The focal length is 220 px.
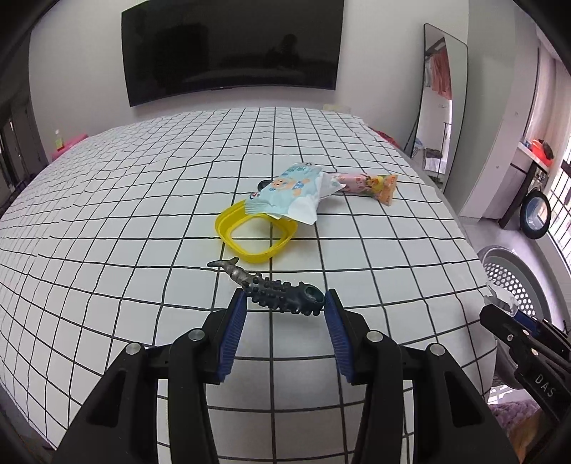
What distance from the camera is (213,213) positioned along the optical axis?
24.0 centimetres

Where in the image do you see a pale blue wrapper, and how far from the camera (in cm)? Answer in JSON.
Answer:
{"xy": [289, 195], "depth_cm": 18.2}

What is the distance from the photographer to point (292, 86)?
43.57 inches

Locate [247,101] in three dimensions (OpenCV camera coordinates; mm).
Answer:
(-250, -894, 1209)

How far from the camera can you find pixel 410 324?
15.5 centimetres

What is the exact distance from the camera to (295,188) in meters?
0.187

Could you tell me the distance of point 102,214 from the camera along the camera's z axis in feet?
0.776

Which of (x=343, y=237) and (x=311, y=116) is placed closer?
(x=343, y=237)

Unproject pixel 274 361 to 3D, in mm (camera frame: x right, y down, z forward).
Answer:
(-8, 87, 137)

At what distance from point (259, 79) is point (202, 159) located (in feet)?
3.657

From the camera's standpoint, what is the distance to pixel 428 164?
131.6 centimetres

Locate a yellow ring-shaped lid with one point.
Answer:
(255, 234)

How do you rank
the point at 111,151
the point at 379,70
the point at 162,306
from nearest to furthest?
the point at 162,306
the point at 111,151
the point at 379,70

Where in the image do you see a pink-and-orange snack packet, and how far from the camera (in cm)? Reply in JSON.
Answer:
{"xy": [371, 184], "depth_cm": 25.3}

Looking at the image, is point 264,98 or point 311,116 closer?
point 311,116

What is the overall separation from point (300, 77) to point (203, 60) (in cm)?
61.3

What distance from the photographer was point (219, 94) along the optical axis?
1.149 metres

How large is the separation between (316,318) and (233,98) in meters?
1.456

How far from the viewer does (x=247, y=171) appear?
0.307 meters

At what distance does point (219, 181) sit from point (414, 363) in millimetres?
293
